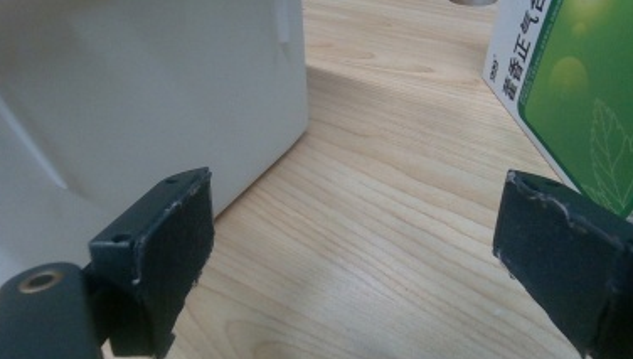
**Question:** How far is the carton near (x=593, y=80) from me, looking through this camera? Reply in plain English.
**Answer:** The carton near (x=593, y=80) sits 0.155 meters from the camera.

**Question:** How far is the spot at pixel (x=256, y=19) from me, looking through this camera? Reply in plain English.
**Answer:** The spot at pixel (x=256, y=19) sits 0.152 meters from the camera.

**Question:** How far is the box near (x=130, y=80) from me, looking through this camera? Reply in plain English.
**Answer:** The box near (x=130, y=80) sits 0.115 meters from the camera.

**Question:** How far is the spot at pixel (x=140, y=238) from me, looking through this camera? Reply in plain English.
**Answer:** The spot at pixel (x=140, y=238) sits 0.064 meters from the camera.

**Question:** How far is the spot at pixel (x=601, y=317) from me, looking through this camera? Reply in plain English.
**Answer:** The spot at pixel (x=601, y=317) sits 0.065 meters from the camera.

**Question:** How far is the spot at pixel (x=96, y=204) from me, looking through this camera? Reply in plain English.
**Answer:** The spot at pixel (x=96, y=204) sits 0.109 meters from the camera.

